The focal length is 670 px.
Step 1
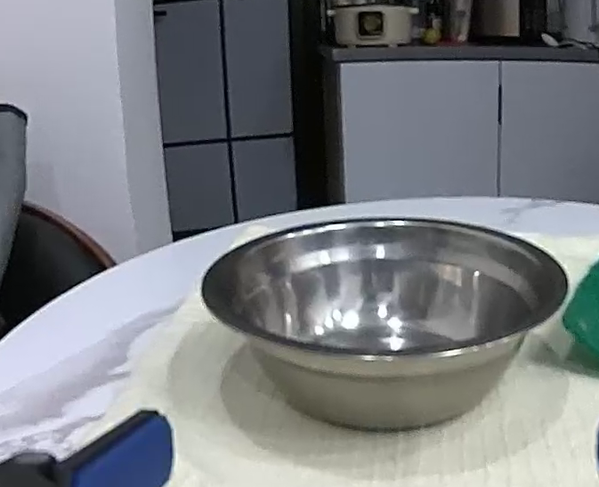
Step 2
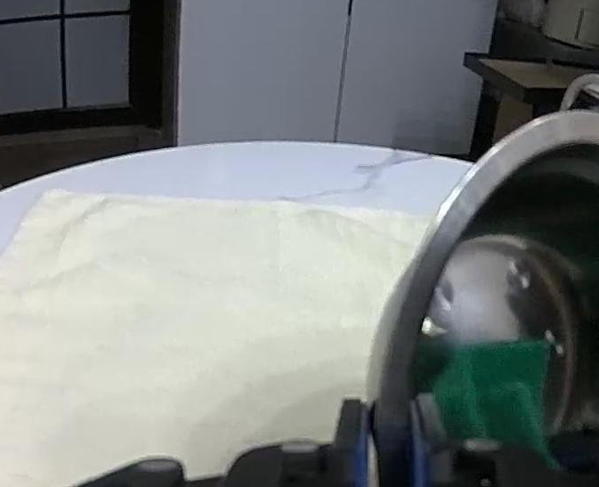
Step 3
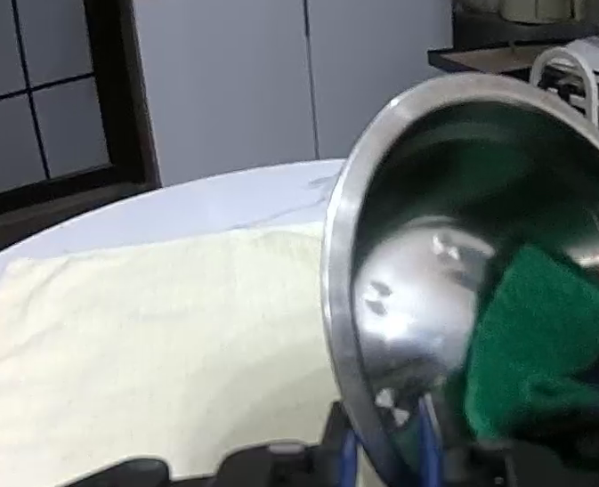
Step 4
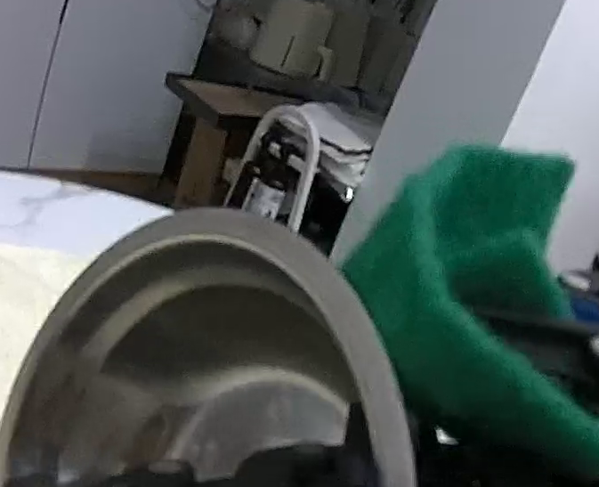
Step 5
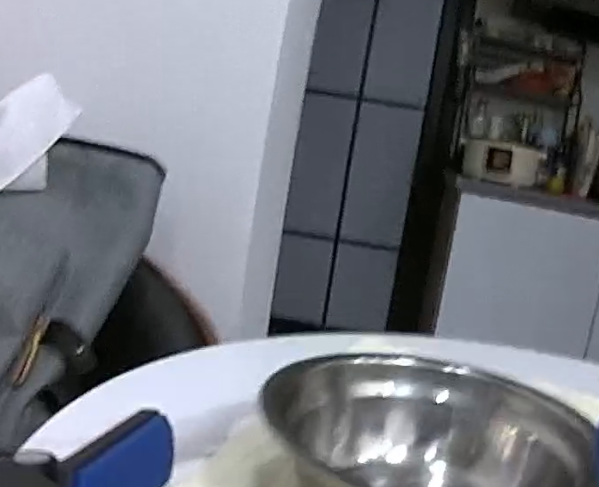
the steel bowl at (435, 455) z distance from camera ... 0.3 meters
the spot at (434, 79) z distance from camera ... 2.3 meters
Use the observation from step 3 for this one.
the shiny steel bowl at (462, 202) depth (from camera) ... 0.2 meters
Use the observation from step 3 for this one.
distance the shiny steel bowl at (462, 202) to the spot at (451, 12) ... 1.9 meters
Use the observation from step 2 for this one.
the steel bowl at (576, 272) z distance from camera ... 0.2 meters
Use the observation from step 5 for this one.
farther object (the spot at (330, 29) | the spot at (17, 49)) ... the spot at (330, 29)
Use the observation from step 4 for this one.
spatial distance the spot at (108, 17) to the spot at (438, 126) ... 1.1 meters
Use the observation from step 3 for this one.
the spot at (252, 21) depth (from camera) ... 1.7 meters
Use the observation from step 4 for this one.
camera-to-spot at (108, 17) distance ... 1.7 meters
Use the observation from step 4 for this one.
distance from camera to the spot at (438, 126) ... 1.1 meters
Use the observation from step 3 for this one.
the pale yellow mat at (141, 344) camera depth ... 0.3 meters
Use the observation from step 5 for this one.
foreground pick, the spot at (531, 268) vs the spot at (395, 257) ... the spot at (531, 268)
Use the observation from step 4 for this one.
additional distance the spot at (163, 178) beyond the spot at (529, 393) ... 2.1 meters
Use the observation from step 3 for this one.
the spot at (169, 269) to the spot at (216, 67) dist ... 1.5 meters
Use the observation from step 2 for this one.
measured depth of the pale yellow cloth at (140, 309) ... 0.3 meters
